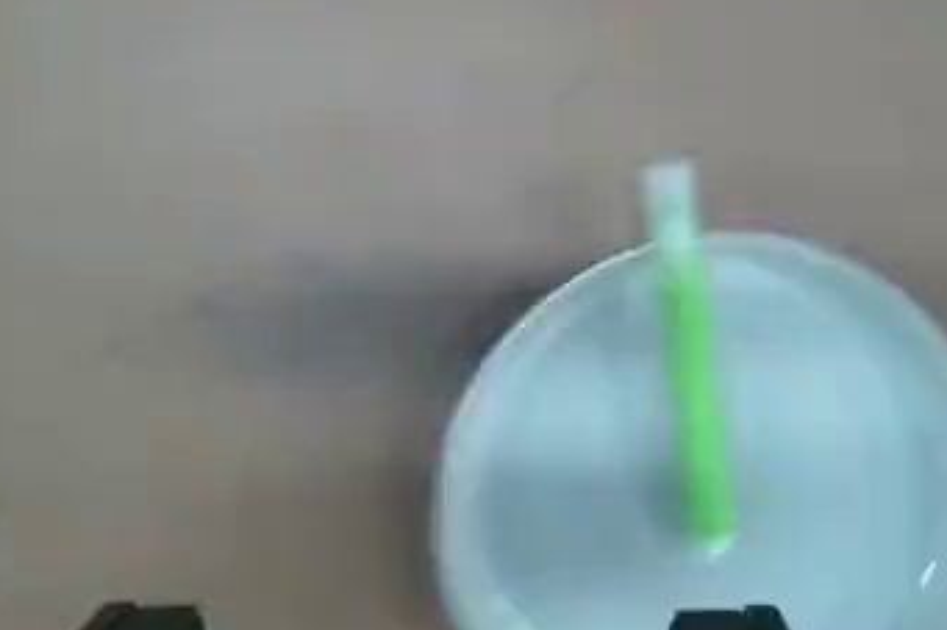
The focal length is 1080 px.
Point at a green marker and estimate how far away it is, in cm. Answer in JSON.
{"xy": [687, 367], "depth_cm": 36.1}
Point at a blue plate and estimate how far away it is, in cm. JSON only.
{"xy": [851, 575], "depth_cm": 37.0}
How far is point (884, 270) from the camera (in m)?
0.371
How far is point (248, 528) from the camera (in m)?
0.370
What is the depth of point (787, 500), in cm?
36.9
